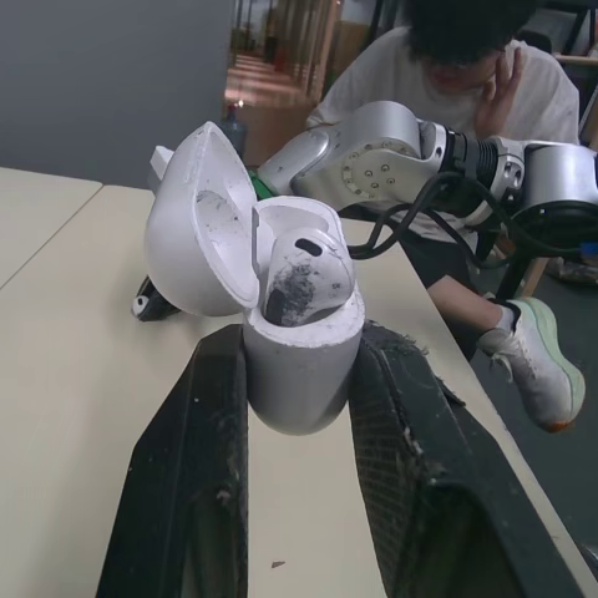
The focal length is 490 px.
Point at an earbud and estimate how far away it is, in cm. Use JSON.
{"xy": [310, 273], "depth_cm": 7.7}
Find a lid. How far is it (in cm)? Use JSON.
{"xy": [199, 236], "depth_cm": 7.3}
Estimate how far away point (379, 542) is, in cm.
7.4
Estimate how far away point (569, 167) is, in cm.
31.4
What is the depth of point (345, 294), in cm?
7.8
